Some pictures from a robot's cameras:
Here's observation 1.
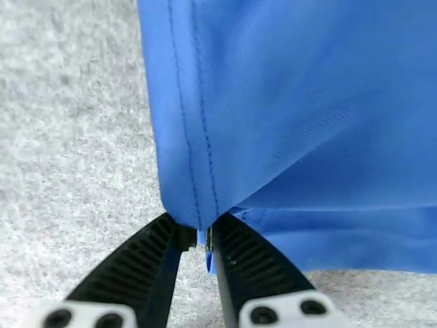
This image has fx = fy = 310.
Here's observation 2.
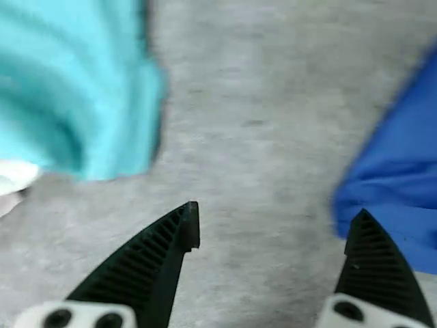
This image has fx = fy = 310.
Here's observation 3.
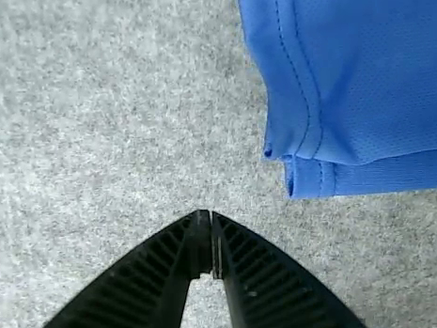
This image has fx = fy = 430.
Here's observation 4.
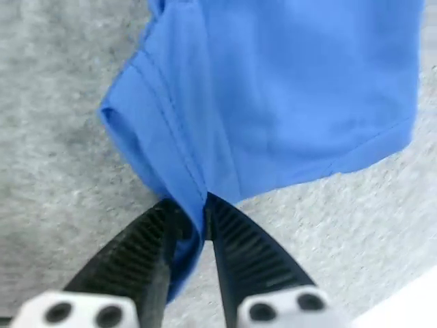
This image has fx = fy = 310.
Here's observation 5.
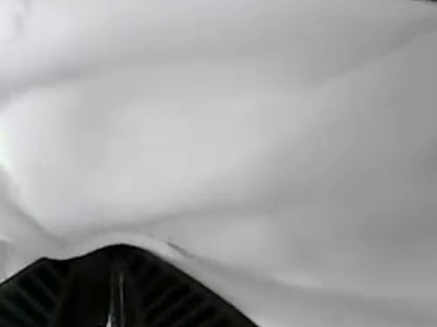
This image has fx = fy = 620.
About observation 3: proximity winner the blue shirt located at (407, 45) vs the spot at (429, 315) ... The blue shirt located at (407, 45)
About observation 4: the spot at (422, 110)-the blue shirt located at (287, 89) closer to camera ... The blue shirt located at (287, 89)
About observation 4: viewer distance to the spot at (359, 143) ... 0.207 m
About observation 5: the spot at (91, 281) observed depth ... 0.116 m
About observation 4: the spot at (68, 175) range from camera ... 0.142 m
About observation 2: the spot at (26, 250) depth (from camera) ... 0.227 m
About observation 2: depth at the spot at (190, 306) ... 0.253 m
